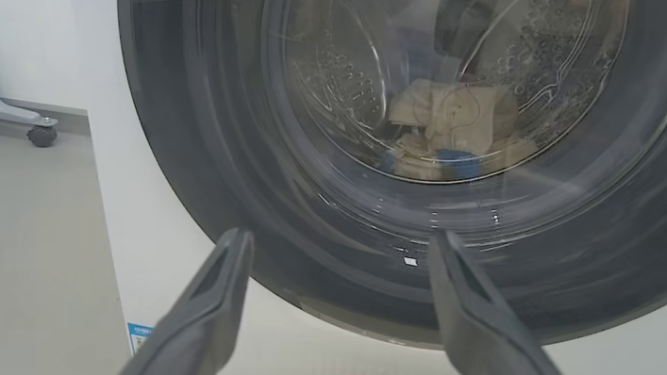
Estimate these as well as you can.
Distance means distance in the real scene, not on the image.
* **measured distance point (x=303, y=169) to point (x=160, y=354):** 31.9 centimetres
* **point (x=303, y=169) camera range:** 39.0 centimetres
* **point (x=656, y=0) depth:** 30.0 centimetres
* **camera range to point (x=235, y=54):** 33.7 centimetres
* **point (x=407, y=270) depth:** 39.1 centimetres
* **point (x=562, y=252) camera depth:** 37.1 centimetres
